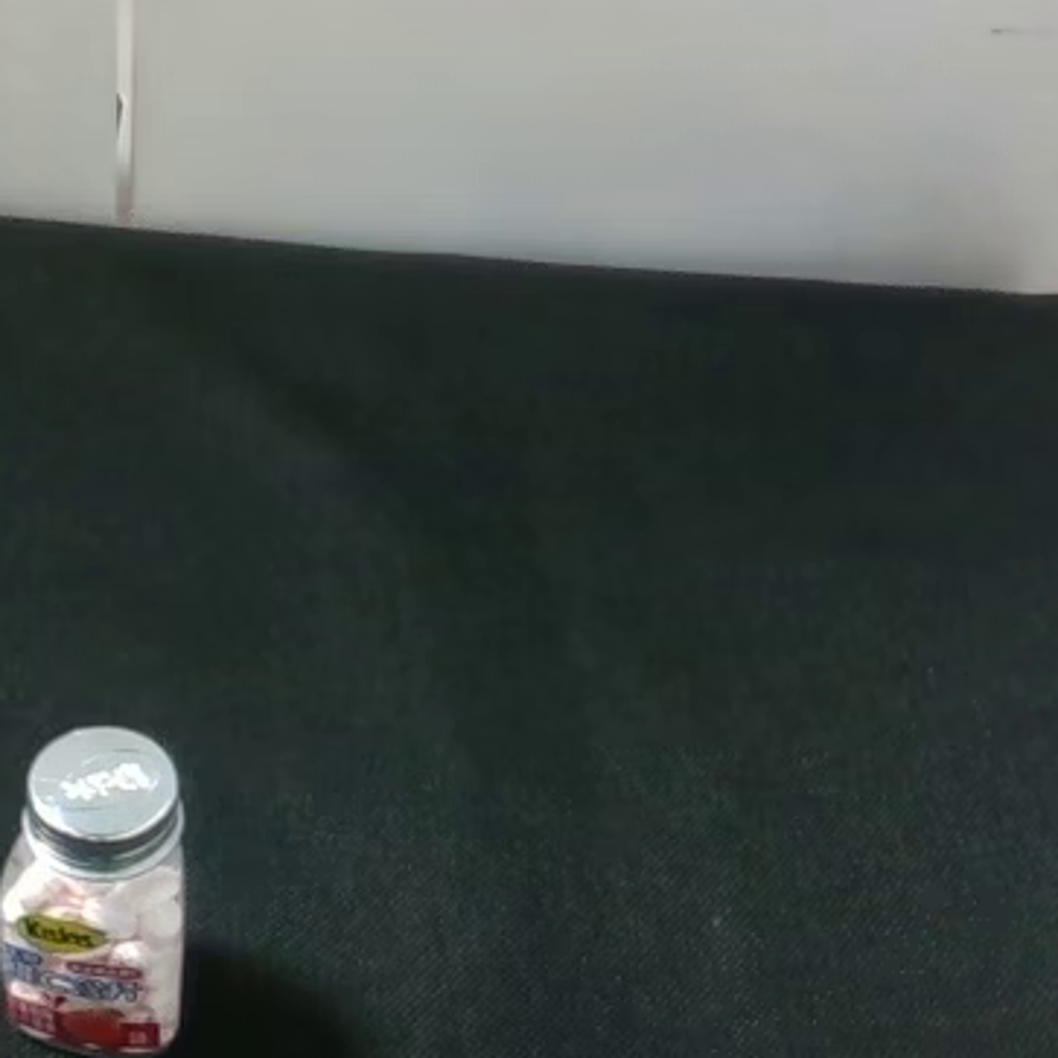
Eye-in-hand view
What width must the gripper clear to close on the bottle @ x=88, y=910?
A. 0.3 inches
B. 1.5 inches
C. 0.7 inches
B. 1.5 inches
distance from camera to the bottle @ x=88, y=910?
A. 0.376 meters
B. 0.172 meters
A. 0.376 meters
